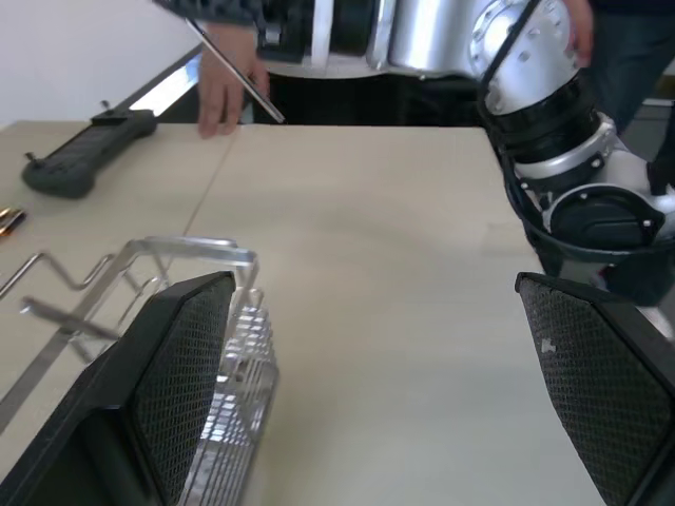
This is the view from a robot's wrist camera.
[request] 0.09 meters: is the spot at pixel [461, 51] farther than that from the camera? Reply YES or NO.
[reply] YES.
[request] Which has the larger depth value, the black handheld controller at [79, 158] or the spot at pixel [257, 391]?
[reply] The black handheld controller at [79, 158].
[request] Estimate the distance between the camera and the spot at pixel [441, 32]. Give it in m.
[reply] ~0.216 meters.
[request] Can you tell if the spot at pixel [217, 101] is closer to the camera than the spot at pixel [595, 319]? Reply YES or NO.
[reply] NO.
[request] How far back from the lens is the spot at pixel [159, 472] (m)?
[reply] ~0.063 meters.
